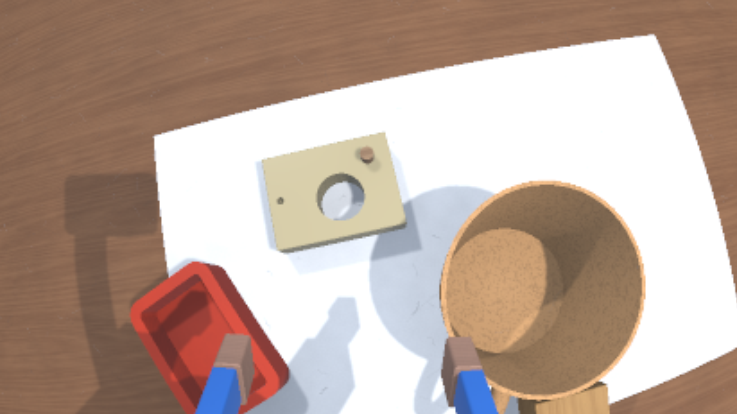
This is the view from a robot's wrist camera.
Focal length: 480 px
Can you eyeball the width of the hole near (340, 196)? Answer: 3 cm
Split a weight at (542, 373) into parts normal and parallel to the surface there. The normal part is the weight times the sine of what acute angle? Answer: 5 deg
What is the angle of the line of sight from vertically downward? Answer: 10 deg
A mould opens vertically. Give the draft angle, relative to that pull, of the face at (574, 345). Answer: 6 deg
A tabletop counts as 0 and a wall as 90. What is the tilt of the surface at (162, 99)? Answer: 0 deg
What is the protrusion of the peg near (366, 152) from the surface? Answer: 1 cm
